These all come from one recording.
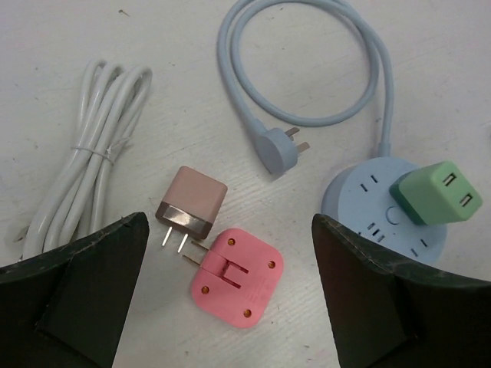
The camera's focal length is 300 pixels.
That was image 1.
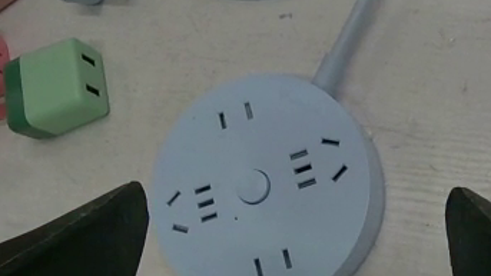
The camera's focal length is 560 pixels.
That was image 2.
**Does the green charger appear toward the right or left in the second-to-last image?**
right

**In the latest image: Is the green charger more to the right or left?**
left

